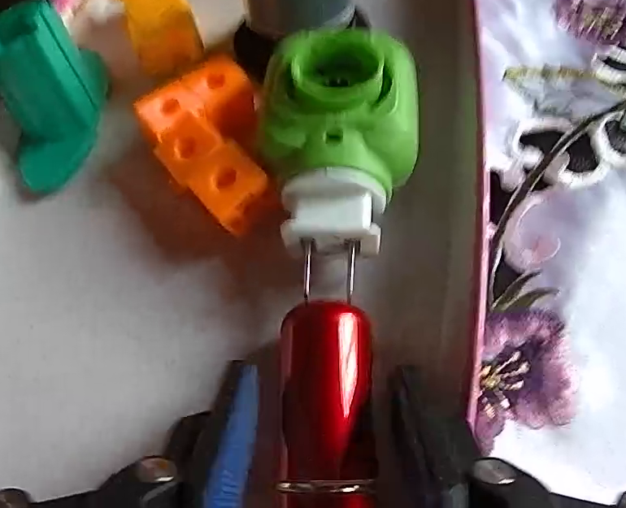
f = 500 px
1. Find the distance between the spot at pixel <490, 395> and the camera. Answer in meters. Round it. Just the number.
0.14
2. Tell me which of the spot at pixel <9, 137> and the spot at pixel <32, 313> sits nearer to the lens.
spot at pixel <32, 313>
3. Okay, the spot at pixel <47, 174> versus the spot at pixel <525, 410>: which one's closer to the camera?
spot at pixel <525, 410>
4. How far would I have to move to get from the spot at pixel <58, 57> to the spot at pixel <198, 323> in a straight line? Answer in meters. Round it. Just the number.
0.11
5. What depth would a depth sensor at the camera report for the spot at pixel <198, 323>? Answer in meters. Round it. Just the number.
0.15
